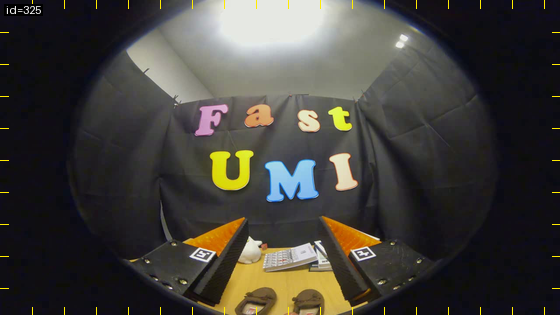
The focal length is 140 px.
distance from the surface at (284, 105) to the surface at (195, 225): 134.1 cm
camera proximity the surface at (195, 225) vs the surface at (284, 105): the surface at (195, 225)
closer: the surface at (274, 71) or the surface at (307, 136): the surface at (307, 136)
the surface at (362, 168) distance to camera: 98.9 cm
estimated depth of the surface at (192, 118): 105.5 cm
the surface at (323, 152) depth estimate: 104.6 cm
